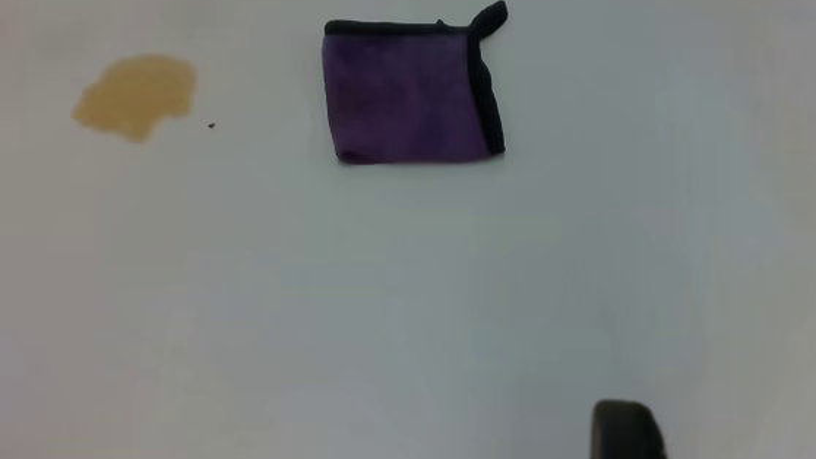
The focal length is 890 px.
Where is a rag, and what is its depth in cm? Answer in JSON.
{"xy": [411, 97], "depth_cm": 59.5}
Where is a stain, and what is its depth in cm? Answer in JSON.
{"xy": [135, 97], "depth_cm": 60.5}
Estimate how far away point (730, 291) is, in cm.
53.3
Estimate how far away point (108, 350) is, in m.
0.508
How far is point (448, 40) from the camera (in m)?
0.622
